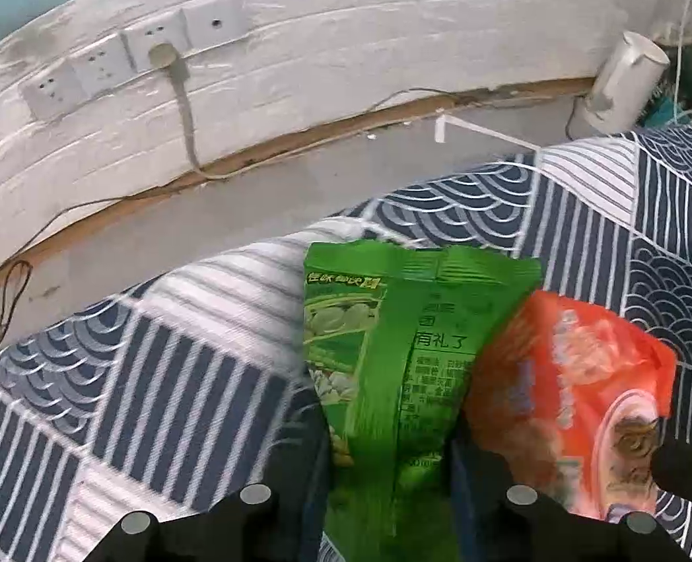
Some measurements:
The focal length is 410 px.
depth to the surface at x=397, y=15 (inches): 22.1
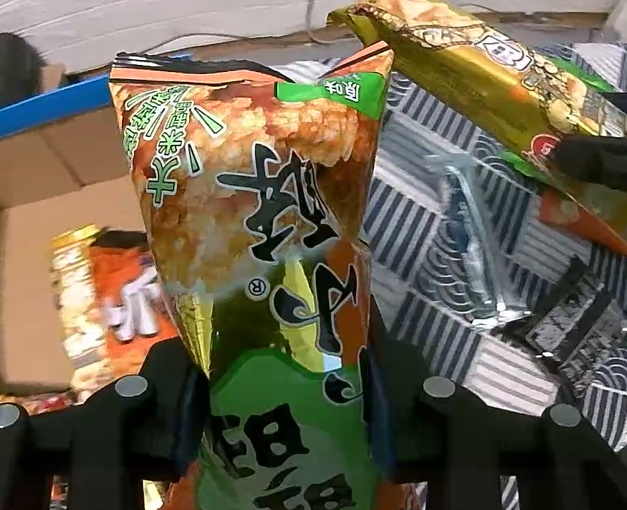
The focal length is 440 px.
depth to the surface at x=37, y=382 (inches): 10.6
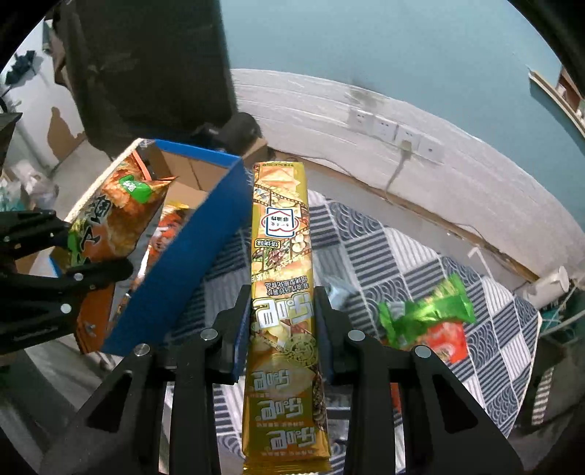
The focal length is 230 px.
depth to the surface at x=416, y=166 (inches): 26.2
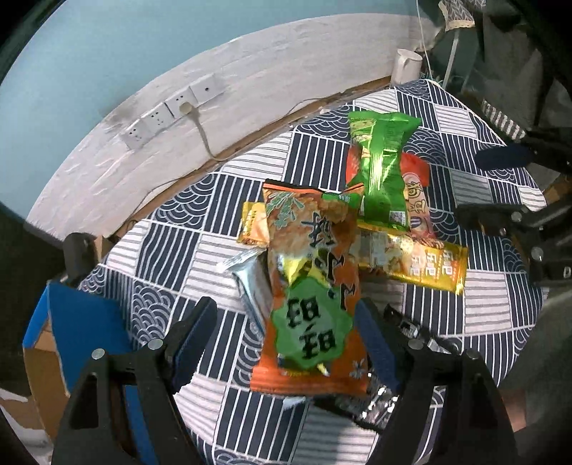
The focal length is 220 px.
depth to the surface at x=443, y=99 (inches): 9.9
